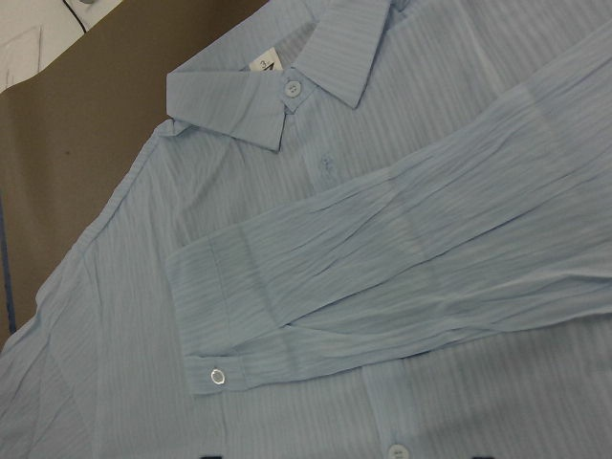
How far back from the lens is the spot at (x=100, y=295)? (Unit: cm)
39.7 cm
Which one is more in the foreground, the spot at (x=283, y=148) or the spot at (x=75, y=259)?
the spot at (x=283, y=148)
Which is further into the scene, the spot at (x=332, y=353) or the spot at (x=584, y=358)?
the spot at (x=332, y=353)
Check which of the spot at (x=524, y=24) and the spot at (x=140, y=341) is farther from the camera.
the spot at (x=140, y=341)
